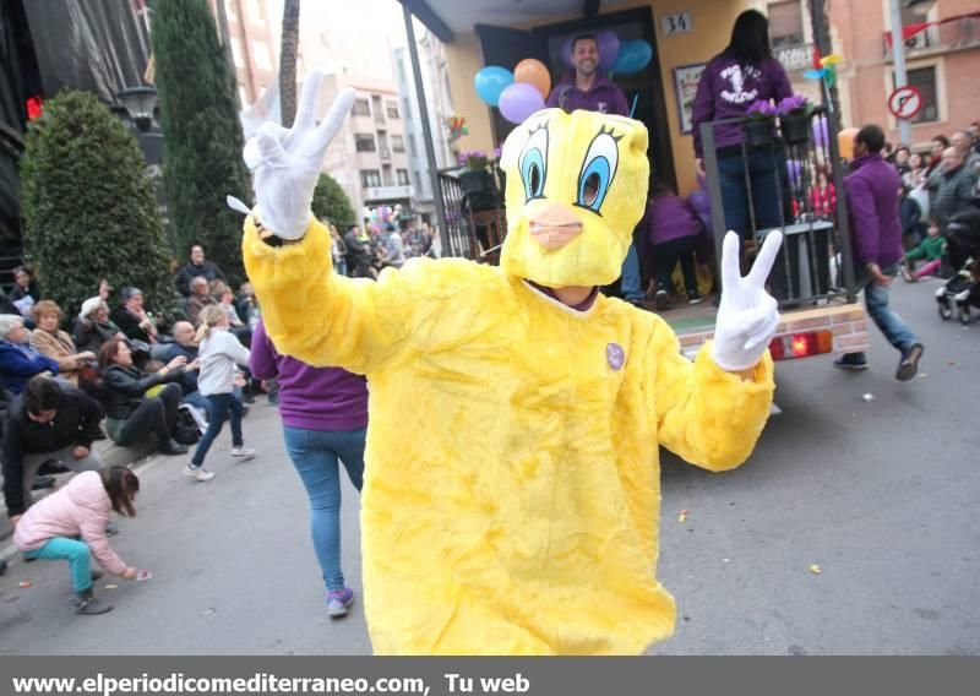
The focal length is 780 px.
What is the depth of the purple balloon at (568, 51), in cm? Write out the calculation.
Edges: (570, 38), (568, 69)
True size ≈ 26.5 cm
Size in the image = √((570 - 568)² + (69 - 38)²) = 31 px
Depth = focal length · true size / size in the image = 780 · 26.5 / 31 = 666.8 cm
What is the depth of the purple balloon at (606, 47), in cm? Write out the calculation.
Edges: (604, 30), (611, 69)
True size ≈ 33.2 cm
Size in the image = √((611 - 604)² + (69 - 30)²) = 40 px
Depth = focal length · true size / size in the image = 780 · 33.2 / 40 = 647.4 cm
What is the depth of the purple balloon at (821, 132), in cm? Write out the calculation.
Edges: (819, 116), (820, 146)
True size ≈ 24.1 cm
Size in the image = √((820 - 819)² + (146 - 116)²) = 30 px
Depth = focal length · true size / size in the image = 780 · 24.1 / 30 = 626.6 cm
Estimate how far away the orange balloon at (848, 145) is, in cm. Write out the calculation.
Edges: (851, 127), (845, 159)
True size ≈ 36.4 cm
Size in the image = √((851 - 845)² + (159 - 127)²) = 33 px
Depth = focal length · true size / size in the image = 780 · 36.4 / 33 = 860.4 cm
